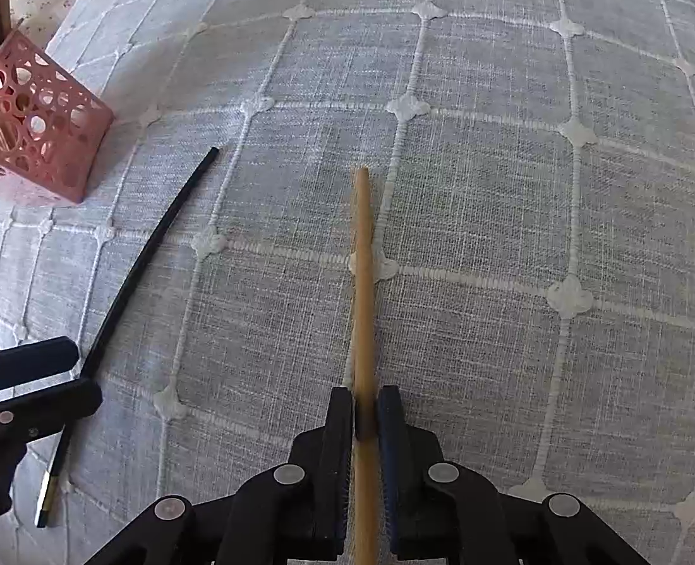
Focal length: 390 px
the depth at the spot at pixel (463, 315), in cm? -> It's 12.7 cm away.
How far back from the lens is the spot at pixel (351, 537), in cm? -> Approximately 11.7 cm.
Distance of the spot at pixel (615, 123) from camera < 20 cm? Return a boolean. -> True
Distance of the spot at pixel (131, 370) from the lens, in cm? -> Around 15.4 cm.
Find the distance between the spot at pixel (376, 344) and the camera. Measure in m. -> 0.132 m or so.
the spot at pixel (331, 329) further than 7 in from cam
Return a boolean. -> False
